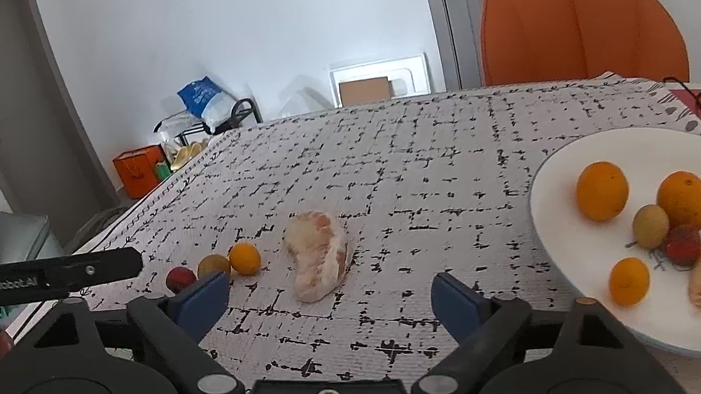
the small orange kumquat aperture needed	26mm
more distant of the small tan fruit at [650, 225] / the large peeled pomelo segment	the large peeled pomelo segment
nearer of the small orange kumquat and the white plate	the white plate
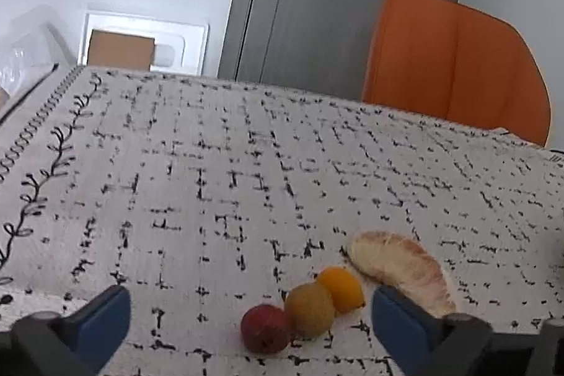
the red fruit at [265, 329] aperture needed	24mm
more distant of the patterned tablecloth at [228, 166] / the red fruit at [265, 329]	the patterned tablecloth
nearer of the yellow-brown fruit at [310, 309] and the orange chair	the yellow-brown fruit
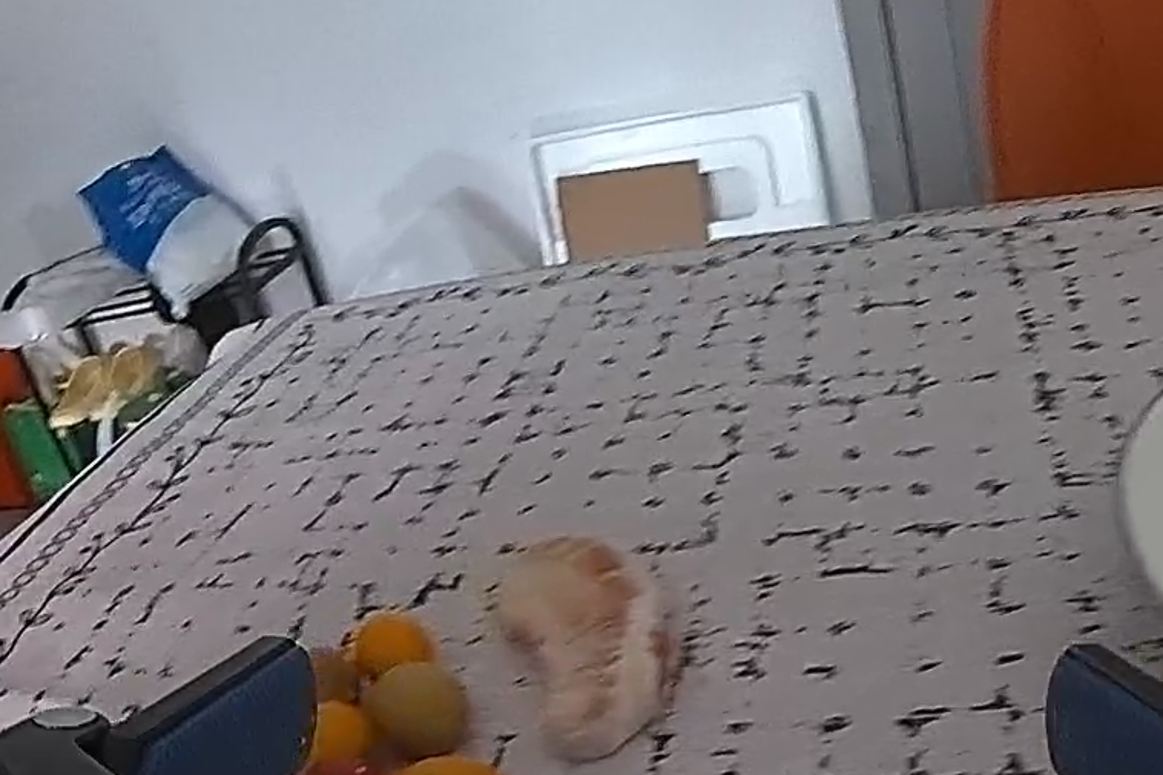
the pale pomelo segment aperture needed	44mm
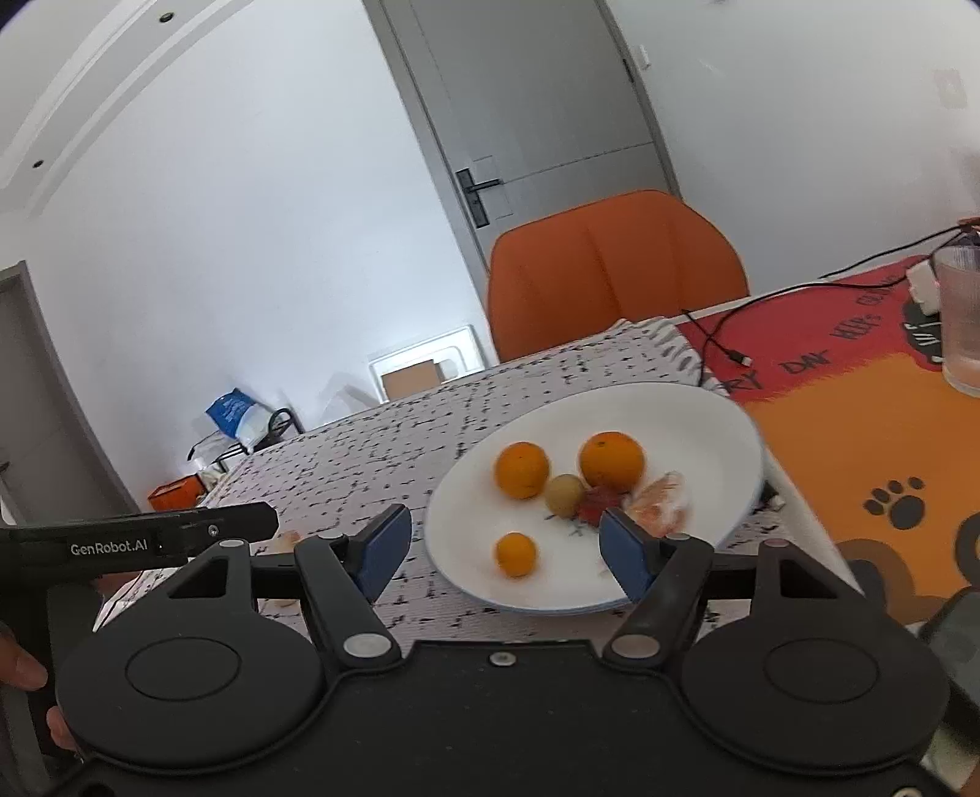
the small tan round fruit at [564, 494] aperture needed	24mm
